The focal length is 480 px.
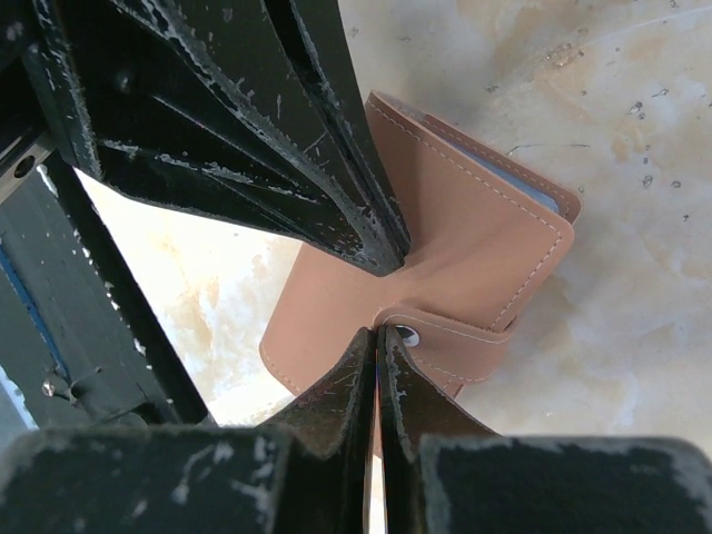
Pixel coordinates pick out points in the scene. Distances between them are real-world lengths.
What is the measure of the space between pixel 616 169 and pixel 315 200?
91 millimetres

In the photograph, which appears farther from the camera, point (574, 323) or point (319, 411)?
point (574, 323)

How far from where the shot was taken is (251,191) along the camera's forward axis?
0.414ft

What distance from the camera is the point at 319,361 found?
0.168 meters

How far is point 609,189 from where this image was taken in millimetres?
140

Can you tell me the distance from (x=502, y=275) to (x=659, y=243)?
0.050 meters

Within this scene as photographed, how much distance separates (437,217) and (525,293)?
33mm

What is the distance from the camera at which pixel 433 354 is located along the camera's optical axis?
0.488ft

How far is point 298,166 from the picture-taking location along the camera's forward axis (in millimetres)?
98

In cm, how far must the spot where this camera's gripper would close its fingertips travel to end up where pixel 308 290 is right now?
3.2

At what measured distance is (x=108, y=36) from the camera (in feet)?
0.276

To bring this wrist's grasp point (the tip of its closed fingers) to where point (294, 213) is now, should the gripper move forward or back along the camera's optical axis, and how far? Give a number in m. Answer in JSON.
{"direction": "back", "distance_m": 0.022}

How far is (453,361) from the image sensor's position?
0.148 m

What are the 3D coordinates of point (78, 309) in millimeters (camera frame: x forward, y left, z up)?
(263, 146, -23)

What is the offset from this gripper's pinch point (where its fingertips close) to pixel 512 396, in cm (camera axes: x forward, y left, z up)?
(2.3, -5.0, -2.6)

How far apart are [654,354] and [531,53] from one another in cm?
10.1

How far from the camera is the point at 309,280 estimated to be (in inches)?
6.49

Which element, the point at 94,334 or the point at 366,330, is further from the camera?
the point at 94,334

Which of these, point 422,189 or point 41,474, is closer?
point 41,474

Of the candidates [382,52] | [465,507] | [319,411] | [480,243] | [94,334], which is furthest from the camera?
[94,334]

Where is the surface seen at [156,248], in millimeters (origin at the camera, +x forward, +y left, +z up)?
(230, 92, 8)

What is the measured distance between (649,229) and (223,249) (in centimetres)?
16.3

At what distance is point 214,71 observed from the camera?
74 millimetres

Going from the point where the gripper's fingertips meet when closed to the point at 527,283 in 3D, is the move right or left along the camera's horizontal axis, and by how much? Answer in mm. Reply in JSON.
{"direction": "right", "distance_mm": 41}

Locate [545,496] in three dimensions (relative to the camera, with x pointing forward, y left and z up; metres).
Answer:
(0.030, -0.012, -0.015)

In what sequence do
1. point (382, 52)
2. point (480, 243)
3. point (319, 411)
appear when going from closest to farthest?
point (319, 411) < point (480, 243) < point (382, 52)

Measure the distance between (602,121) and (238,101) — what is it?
10.8 cm
